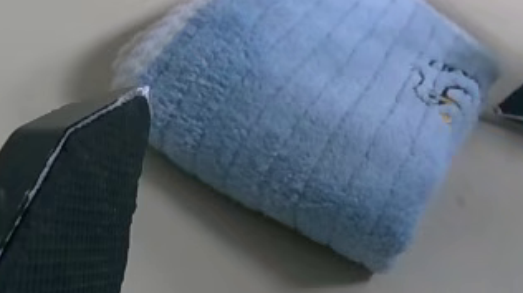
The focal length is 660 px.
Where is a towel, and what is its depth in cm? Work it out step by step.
Position in the image: (316, 95)
Edges: (176, 8), (449, 161)
Span in the image = sqrt((449 - 176)^2 + (161 - 8)^2) = 313 px
True span ≈ 11.4 cm
Depth = focal length * true span / span in the image = 660 * 11.4 / 313 = 24.0 cm
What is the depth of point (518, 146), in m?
0.330
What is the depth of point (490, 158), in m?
0.312
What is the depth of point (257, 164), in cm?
21.2
